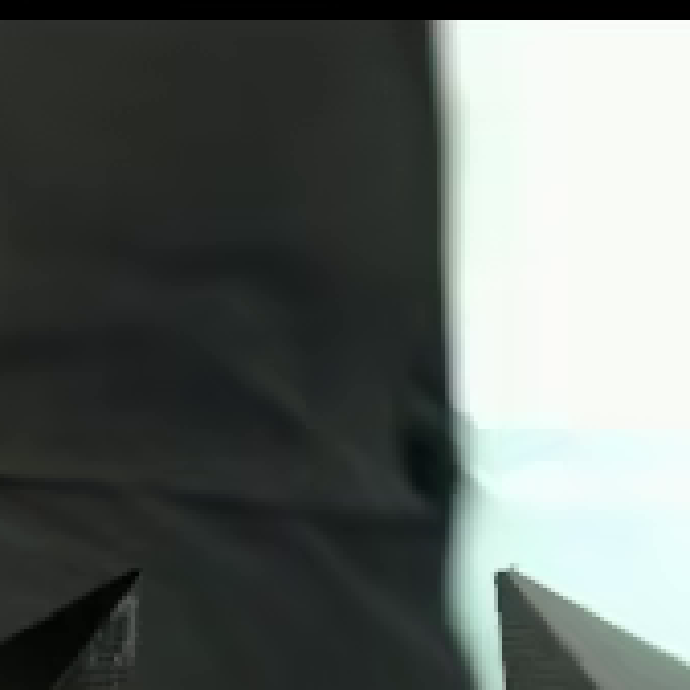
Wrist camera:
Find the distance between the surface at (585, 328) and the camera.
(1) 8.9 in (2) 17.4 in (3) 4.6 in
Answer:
1
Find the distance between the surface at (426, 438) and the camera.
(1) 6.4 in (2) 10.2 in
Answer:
2
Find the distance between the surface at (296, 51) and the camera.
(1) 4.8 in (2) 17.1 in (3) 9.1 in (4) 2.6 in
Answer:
3
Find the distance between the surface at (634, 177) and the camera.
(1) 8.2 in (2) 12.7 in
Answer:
1
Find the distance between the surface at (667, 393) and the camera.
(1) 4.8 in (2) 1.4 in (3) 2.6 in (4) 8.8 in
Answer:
4
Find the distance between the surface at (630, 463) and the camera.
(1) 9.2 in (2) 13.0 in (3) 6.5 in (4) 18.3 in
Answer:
1
